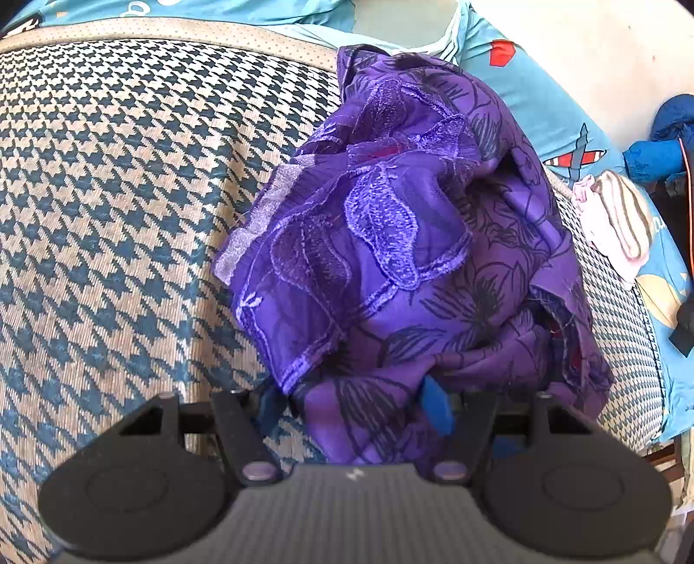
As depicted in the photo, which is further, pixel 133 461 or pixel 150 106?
pixel 150 106

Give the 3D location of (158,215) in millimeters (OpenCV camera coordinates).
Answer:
(-118, -51, 164)

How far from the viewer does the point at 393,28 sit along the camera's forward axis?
0.331 metres

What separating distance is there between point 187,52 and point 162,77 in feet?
0.210

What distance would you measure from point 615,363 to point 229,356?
503 millimetres

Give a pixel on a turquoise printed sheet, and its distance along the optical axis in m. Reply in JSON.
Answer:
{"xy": [542, 100], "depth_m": 0.477}

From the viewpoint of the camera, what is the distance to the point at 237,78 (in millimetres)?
245

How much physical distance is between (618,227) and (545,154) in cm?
23.0

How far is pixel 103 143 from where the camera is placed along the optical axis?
160 millimetres

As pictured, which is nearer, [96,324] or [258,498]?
[258,498]

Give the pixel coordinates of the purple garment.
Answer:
(404, 243)

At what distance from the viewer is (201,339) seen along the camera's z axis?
5.86 inches

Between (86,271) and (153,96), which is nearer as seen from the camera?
(86,271)

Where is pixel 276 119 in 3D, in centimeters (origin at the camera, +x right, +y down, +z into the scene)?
(-6.7, -15.5, 24.3)

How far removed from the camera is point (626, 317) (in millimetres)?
466

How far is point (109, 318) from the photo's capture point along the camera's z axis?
0.129m

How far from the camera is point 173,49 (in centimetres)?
22.7

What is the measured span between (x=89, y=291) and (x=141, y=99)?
17.9 cm

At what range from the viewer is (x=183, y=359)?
0.462 ft
